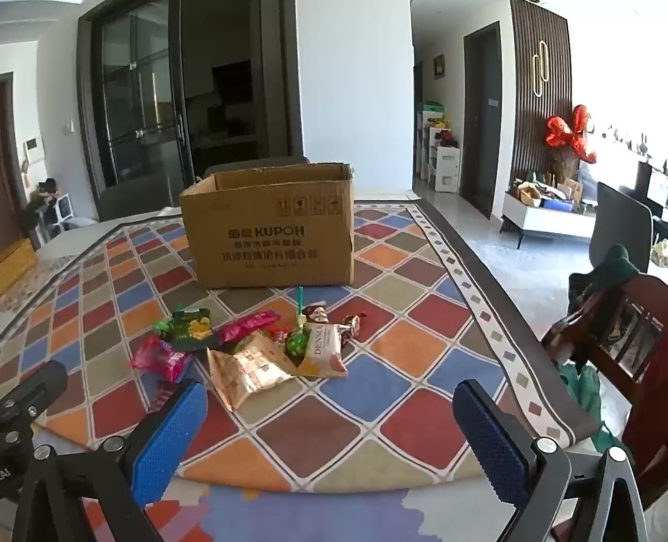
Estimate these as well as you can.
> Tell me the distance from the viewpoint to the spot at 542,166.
about 2.092 metres
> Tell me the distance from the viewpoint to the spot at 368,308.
about 0.373 metres
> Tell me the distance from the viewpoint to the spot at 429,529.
about 0.142 metres
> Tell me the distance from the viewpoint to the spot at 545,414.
about 0.207 metres
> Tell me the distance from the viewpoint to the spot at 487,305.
about 0.365 metres
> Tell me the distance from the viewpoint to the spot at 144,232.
about 0.696 metres
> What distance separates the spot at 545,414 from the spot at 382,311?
about 0.229 metres
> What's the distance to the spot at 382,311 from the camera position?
about 0.368 metres
